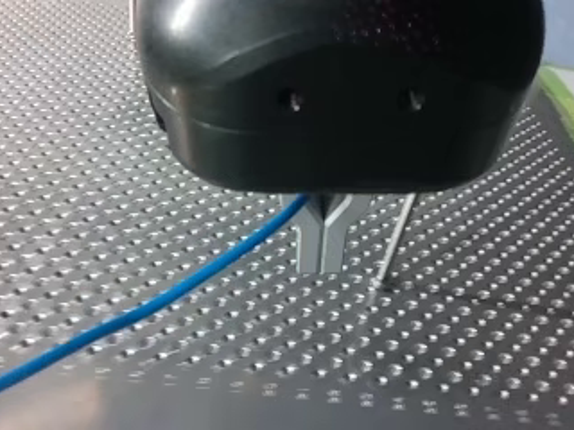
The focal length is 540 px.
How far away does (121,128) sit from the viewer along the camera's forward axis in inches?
20.97

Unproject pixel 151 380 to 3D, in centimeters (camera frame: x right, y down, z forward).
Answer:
(-8.0, 9.8, 31.9)

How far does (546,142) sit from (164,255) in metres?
0.472

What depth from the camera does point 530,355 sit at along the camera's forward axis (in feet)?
1.244

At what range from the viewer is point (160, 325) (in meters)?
0.352

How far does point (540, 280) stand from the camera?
1.457 ft

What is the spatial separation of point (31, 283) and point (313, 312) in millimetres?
192

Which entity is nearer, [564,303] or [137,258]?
[137,258]

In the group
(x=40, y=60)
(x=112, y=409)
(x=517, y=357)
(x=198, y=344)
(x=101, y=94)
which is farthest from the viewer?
(x=40, y=60)

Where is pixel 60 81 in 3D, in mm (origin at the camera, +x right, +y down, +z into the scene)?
(-243, -143, 588)

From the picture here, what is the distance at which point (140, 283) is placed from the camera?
0.378 meters

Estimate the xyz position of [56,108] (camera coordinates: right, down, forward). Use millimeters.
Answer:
(-229, -106, 543)

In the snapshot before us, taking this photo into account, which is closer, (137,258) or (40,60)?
(137,258)

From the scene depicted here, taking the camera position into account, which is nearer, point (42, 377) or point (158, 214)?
point (42, 377)

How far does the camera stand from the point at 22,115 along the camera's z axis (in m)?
0.525

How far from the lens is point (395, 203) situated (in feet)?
1.639

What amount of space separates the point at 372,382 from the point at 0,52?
0.548m

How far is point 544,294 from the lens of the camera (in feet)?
1.423

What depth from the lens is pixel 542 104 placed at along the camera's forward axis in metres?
0.728

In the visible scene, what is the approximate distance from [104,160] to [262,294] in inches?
8.09

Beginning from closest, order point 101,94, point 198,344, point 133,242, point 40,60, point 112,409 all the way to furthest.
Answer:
point 112,409
point 198,344
point 133,242
point 101,94
point 40,60

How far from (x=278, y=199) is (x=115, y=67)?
29.0 centimetres

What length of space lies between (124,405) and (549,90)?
0.714 meters
